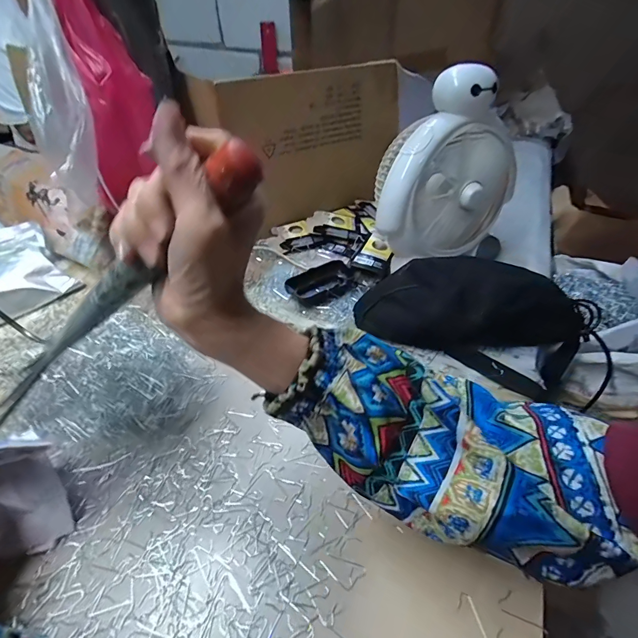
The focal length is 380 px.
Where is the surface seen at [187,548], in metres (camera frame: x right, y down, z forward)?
(-0.113, 0.198, 0.325)

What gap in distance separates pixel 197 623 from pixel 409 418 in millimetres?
227

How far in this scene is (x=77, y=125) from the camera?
1.378 ft

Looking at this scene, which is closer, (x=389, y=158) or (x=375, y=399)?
(x=375, y=399)

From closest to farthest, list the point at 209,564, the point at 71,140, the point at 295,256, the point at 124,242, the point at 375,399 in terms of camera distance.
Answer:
the point at 124,242, the point at 375,399, the point at 209,564, the point at 71,140, the point at 295,256

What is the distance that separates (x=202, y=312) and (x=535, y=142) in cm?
121.1

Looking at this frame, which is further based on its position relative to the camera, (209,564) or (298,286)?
(298,286)

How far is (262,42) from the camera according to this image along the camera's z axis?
1.626 metres

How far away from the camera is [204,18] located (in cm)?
173.7

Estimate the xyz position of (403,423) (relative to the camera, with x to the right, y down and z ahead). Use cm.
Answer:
(5.7, 7.2, 25.8)

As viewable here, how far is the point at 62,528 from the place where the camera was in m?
0.331

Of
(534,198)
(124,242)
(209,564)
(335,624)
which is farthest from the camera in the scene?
(534,198)

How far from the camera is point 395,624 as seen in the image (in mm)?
289

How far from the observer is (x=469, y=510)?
8.88 inches

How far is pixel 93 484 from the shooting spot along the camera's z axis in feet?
1.206

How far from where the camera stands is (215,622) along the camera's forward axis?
0.289 metres

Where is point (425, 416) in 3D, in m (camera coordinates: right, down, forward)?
(0.073, 0.067, 0.258)

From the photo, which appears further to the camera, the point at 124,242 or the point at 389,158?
the point at 389,158

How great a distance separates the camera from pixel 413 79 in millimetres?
764

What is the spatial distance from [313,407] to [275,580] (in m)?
0.169

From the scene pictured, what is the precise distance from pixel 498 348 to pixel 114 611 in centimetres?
47.5

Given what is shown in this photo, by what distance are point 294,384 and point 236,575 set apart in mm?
190

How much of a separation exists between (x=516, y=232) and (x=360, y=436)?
684 millimetres
